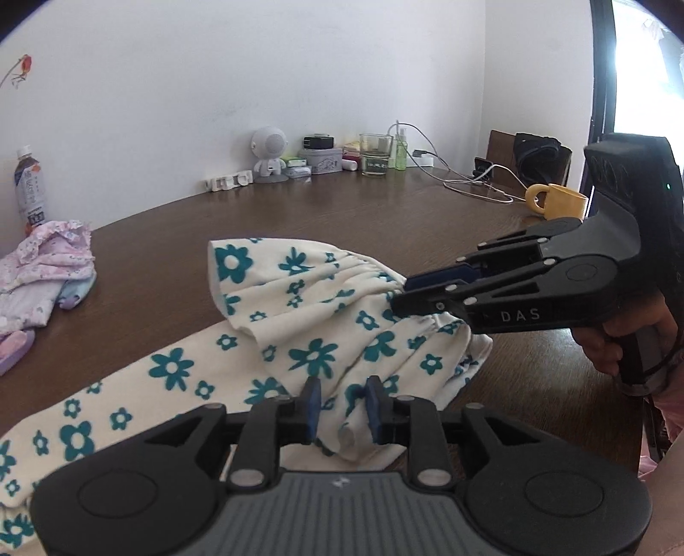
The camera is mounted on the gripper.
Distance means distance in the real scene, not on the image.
The straight-line distance between pixel <544, 411> and pixel <532, 285> is 98 millimetres.
The depth of pixel <174, 270> minus the depth of pixel <532, 285> comes out to 185 millimetres.
Comparing pixel <251, 461> with pixel <544, 411>, the nearer to the camera is pixel <251, 461>.
